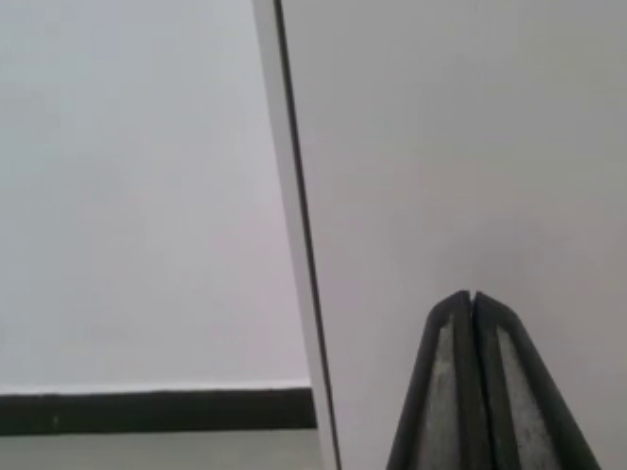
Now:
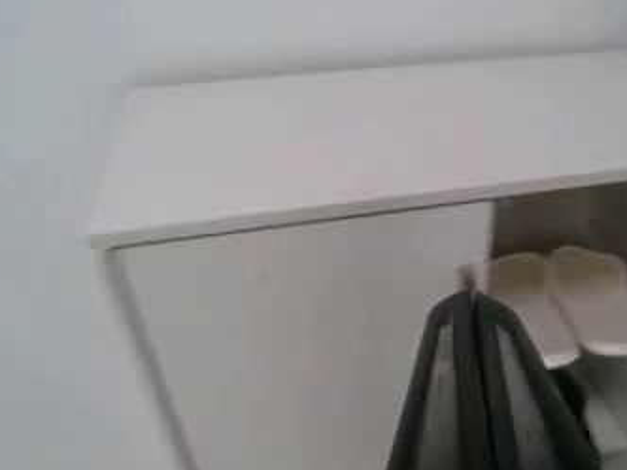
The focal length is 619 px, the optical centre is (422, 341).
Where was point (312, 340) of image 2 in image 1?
out of view
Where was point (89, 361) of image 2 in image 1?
[188, 75]
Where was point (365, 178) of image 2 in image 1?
out of view
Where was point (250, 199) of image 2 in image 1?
out of view
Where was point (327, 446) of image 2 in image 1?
[532, 33]
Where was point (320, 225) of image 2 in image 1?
out of view
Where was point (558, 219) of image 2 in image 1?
out of view
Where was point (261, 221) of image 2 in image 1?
out of view
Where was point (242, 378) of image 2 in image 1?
out of view
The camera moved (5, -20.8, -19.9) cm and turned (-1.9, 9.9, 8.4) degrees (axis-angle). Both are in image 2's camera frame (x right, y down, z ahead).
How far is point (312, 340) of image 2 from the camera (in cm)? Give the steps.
In image 1: out of view, so can't triangulate
Estimated depth ≈ 37.6 cm
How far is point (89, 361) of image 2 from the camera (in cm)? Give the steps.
In image 1: (188, 75)
Lens distortion: small
Corrected for the turn = (188, 75) rotated by (1.9, -9.9, -8.4) degrees = (8, 74)
Disparity in y = 74 − 361 = -287 px
Pixels from centre = 74 − 341 = -267 px
Depth = (focal length × move down − pixels from centre × move ahead) / disparity = (619 × (-20.8) − (-267) × (-19.9)) / (-287) = (-12875.2 − 5313.3) / (-287) = -18188.5 / (-287) = 63.4 cm
